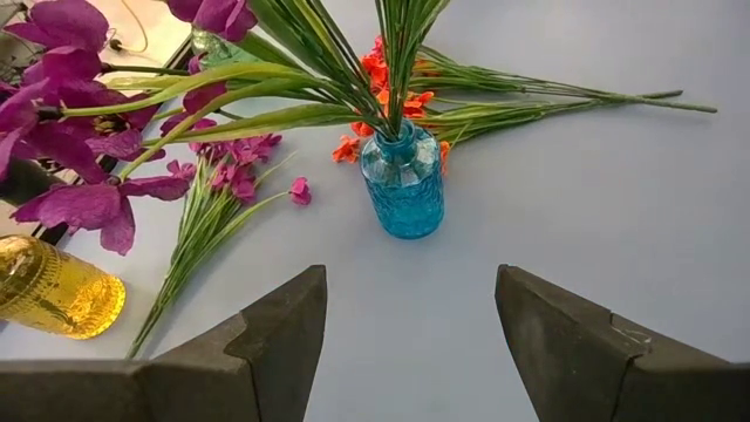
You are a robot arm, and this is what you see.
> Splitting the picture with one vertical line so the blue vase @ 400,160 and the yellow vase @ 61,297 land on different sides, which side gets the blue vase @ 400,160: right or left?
Right
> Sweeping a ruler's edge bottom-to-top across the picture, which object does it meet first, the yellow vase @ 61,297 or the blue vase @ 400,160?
The yellow vase
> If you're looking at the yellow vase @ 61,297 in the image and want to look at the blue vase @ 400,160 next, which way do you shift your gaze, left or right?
Right
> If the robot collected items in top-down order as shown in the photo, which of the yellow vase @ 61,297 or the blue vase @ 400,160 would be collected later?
The yellow vase
